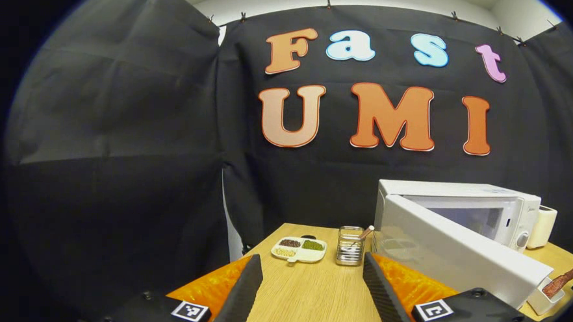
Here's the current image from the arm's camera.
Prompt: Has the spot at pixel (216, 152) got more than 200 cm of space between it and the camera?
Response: No

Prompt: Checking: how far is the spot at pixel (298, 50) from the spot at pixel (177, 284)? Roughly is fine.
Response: 135 cm

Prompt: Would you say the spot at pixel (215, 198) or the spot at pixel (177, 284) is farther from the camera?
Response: The spot at pixel (215, 198)

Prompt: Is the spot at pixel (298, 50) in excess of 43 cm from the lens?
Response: Yes

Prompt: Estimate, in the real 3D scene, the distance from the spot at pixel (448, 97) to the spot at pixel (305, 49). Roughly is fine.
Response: 73 cm

